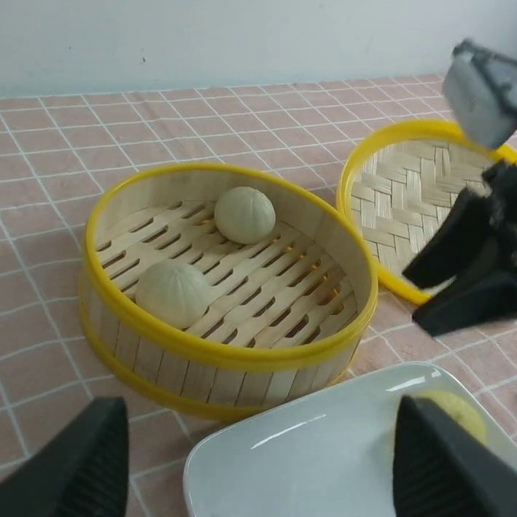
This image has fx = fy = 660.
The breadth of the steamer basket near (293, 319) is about 19.4 centimetres.
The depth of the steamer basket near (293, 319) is 48.8 centimetres.
